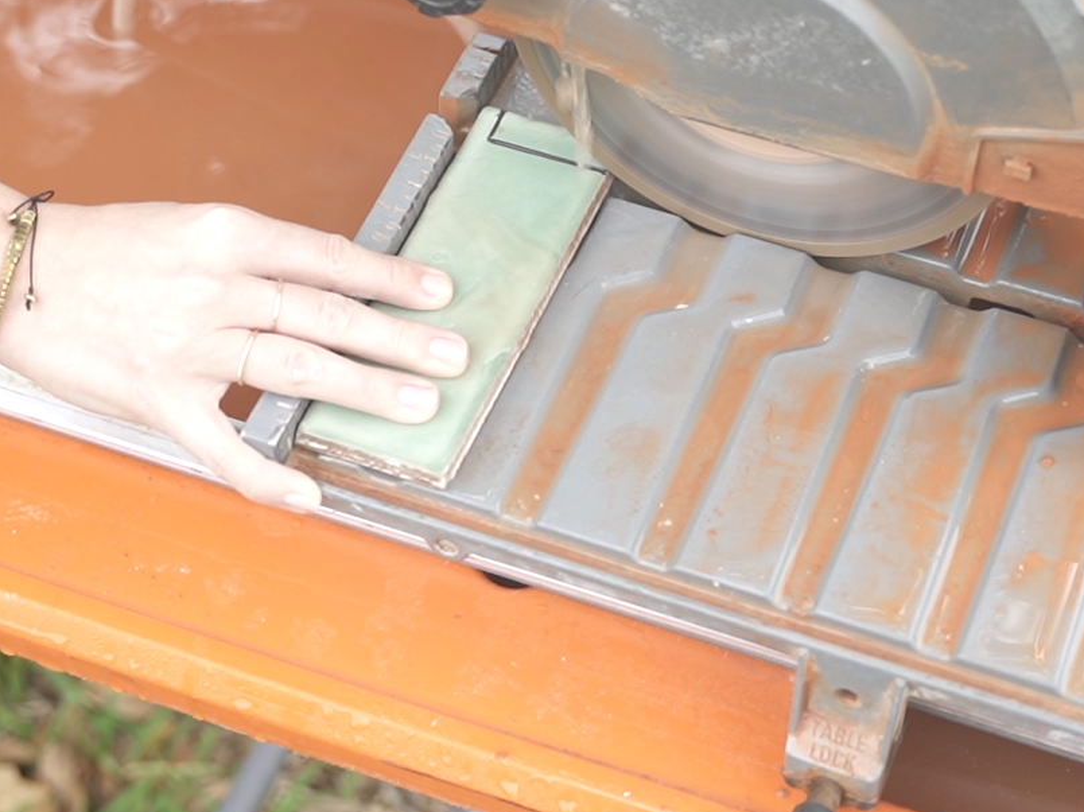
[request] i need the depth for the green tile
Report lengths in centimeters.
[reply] 94.2 cm.
